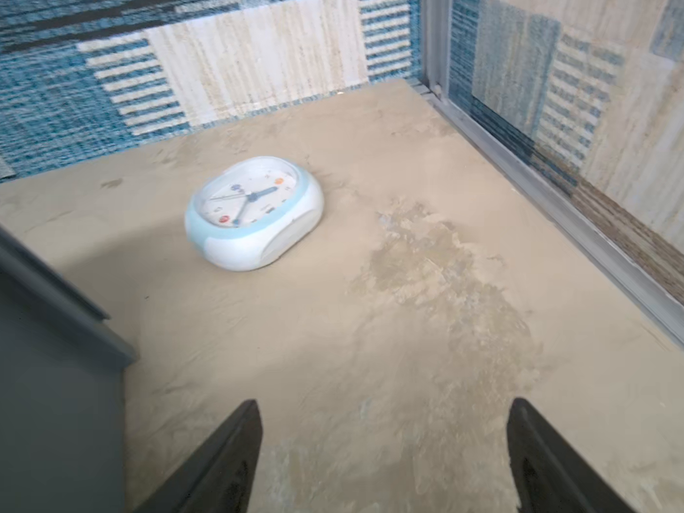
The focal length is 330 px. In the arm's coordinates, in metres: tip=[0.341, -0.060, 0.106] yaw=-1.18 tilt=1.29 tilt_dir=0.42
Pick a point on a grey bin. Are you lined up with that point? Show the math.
Grey bin: pixel (24, 358)
Spot straight below the gripper: (405, 500)
Gap right in the image ~ -0.156 m
Gap up in the image ~ 0.032 m
Image right, in the arm's axes = (cos(yaw), sin(yaw)) = (cos(-1.18), sin(-1.18)) = (0.381, -0.925)
Image up, in the arm's axes = (-sin(yaw), cos(yaw)) = (0.925, 0.381)
Move = gap right * image right + gap up * image up = -0.156 * (0.381, -0.925) + 0.032 * (0.925, 0.381) = (-0.030, 0.156) m
Goal = tip + move = (0.341, -0.060) + (-0.030, 0.156) = (0.311, 0.096) m
Length of the move = sqrt((-0.030)**2 + 0.156**2) = 0.159 m
Lined up (within 0.02 m)? 0.159 >= 0.02, so no
